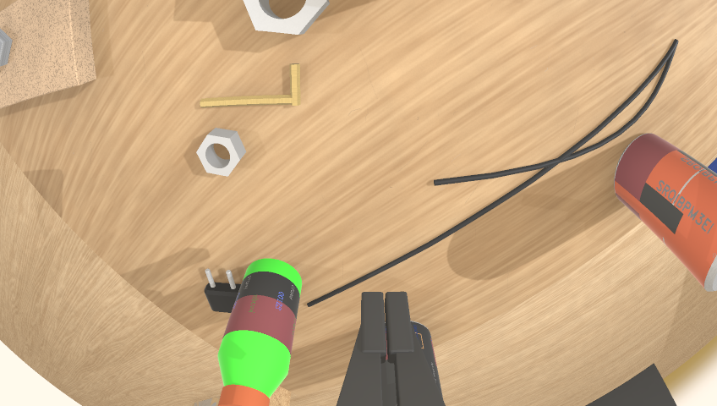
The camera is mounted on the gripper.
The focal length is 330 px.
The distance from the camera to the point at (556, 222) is 9.0 inches.
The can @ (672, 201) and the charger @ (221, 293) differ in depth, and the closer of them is the can.
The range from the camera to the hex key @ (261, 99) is 6.9 inches.
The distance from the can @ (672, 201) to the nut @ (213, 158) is 11.9 inches.
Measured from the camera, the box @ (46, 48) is 5.1 inches away.
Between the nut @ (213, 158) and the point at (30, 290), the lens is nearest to the nut @ (213, 158).
